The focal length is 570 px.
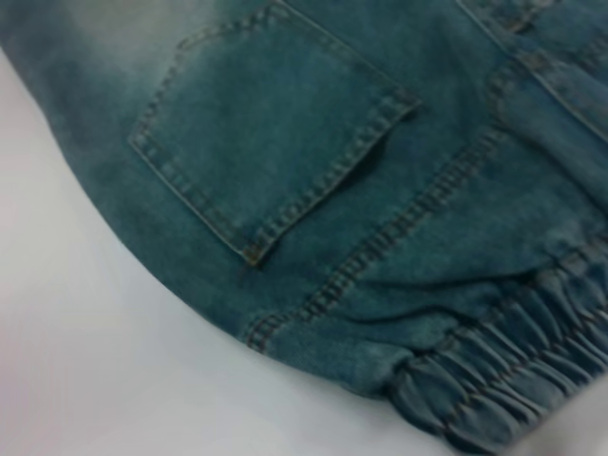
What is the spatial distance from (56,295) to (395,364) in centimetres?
17.2

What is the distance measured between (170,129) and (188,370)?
13.8cm

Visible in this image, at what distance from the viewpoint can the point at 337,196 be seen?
28.2cm

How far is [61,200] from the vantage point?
0.32 metres

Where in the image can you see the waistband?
(503, 381)

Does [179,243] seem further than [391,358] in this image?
Yes

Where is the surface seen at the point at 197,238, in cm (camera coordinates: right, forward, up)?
(-5.7, 29.0, -0.5)

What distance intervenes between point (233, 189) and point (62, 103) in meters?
0.14

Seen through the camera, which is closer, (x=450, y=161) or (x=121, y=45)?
(x=450, y=161)

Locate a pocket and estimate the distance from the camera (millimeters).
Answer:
(267, 133), 307 millimeters

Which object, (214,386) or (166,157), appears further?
(166,157)

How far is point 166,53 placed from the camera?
35.6cm

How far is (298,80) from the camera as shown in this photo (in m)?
0.32

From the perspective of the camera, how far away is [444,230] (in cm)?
26.0

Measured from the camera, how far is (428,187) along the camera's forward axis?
273mm

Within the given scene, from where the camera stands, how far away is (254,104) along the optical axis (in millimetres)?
318

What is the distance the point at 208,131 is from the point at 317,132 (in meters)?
0.06

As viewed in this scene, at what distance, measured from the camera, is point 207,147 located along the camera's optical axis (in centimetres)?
31.1

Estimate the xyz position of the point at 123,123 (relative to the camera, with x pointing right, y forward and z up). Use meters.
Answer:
(-0.108, 0.335, 0.061)
